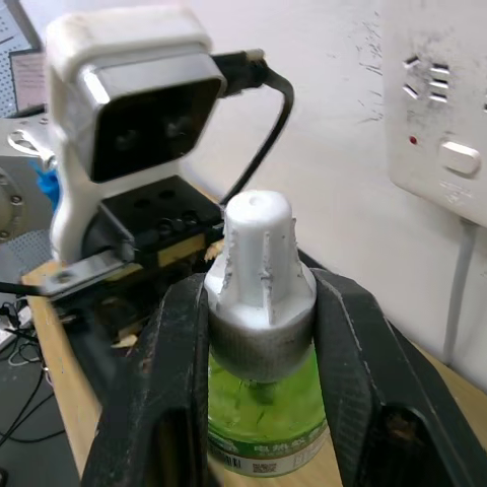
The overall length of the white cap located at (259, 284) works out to 4.4 centimetres.
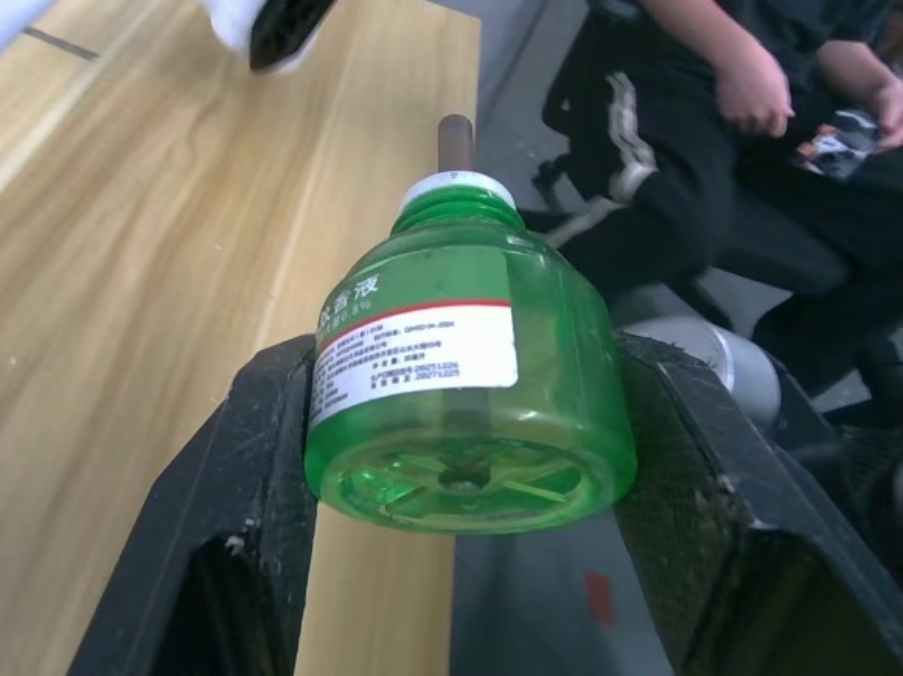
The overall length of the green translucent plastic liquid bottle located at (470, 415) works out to 5.6 centimetres.
